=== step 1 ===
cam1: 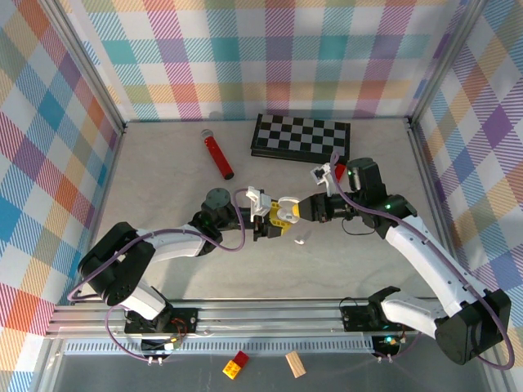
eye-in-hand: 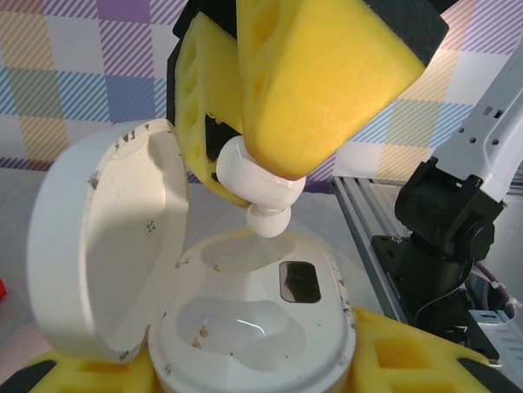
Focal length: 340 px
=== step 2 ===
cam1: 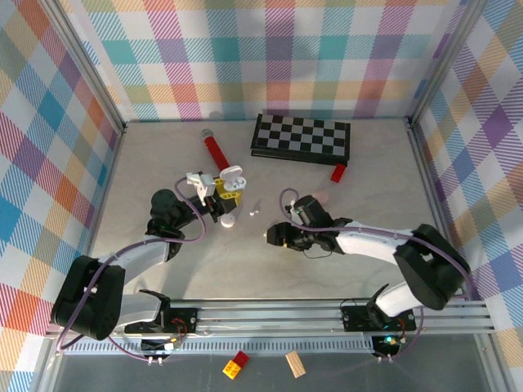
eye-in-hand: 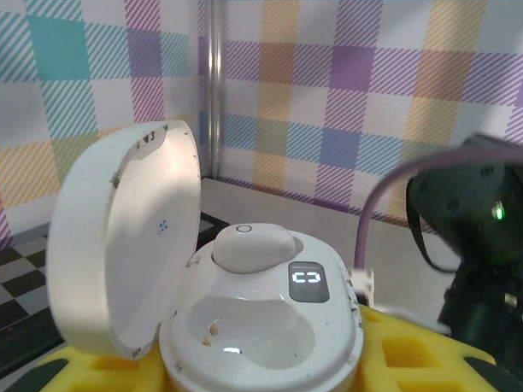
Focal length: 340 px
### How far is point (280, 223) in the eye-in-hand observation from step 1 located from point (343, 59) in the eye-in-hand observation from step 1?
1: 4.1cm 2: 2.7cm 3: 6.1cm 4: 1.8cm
1

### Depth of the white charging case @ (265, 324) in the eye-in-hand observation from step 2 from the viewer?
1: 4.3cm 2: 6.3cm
2

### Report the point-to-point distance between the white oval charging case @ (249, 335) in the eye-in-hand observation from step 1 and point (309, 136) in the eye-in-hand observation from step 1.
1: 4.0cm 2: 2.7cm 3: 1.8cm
1

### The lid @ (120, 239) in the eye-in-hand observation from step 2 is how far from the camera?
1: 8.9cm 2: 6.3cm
2

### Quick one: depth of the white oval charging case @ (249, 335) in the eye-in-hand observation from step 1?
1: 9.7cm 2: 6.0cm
2

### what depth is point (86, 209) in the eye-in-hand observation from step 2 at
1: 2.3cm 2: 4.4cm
2

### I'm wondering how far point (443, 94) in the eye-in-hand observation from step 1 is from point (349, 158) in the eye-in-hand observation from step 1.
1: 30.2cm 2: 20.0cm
2

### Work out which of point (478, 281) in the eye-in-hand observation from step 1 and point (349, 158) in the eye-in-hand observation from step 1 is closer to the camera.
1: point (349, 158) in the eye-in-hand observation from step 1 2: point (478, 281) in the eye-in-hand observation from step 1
2

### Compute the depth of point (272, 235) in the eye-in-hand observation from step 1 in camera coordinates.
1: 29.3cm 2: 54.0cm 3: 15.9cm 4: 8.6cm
4

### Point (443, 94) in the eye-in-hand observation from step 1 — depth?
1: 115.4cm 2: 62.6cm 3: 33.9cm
2

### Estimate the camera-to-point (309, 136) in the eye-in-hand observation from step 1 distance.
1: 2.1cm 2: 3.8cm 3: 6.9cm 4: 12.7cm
3

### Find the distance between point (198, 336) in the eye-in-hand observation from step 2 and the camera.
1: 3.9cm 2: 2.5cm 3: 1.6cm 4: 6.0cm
4

